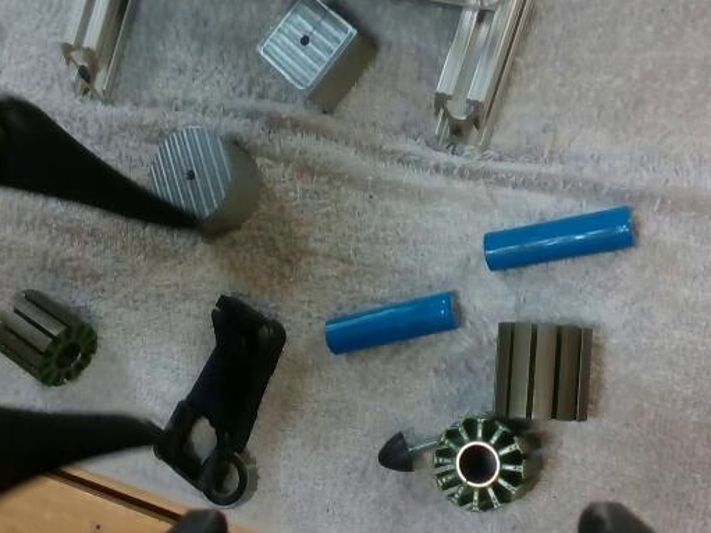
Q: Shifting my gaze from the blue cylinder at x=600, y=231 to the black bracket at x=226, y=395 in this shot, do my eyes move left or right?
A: Left.
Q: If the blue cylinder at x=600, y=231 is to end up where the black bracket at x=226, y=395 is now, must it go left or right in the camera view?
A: Left.
